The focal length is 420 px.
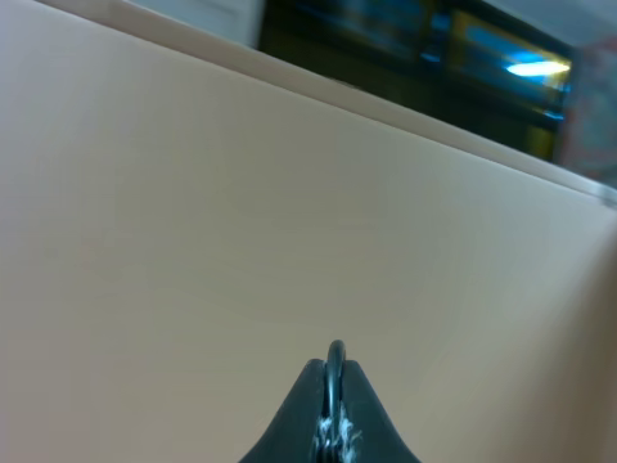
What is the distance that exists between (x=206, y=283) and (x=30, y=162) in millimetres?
222

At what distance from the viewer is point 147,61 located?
46.6 cm

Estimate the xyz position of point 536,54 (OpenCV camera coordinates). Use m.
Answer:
(1.383, -1.072, 2.415)

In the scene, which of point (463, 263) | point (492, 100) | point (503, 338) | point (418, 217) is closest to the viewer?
point (418, 217)

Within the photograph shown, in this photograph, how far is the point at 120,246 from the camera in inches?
18.92

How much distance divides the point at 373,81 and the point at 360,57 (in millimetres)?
128

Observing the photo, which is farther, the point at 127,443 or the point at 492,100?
the point at 492,100

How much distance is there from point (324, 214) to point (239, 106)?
0.579 ft

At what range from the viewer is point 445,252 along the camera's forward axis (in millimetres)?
659

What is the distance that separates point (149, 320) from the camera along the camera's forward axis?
19.69 inches

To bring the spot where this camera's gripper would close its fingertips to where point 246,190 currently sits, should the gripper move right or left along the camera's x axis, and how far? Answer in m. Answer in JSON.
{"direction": "left", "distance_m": 0.082}

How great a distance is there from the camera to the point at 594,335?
2.729ft

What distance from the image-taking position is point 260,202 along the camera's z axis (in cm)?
53.6

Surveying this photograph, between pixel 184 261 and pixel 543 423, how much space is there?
2.502 feet

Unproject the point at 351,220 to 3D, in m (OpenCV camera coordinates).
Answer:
(0.062, -0.016, 0.588)

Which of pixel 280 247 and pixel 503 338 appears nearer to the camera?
pixel 280 247

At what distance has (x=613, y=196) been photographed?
81.4cm

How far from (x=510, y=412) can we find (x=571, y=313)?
234 mm

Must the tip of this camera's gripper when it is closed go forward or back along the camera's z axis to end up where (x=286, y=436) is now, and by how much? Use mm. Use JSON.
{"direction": "back", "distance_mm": 34}

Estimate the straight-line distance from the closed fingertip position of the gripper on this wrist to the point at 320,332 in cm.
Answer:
50.3

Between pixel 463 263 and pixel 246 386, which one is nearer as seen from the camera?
pixel 246 386

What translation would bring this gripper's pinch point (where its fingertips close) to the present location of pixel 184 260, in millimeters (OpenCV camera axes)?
(-152, 0, 413)

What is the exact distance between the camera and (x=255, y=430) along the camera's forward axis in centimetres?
56.3

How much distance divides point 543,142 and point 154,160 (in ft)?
8.752

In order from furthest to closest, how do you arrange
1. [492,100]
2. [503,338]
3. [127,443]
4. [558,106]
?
[558,106] > [492,100] > [503,338] > [127,443]

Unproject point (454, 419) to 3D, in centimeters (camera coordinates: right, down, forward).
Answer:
(25.3, 32.6, 70.1)

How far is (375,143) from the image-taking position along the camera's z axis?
23.17 inches
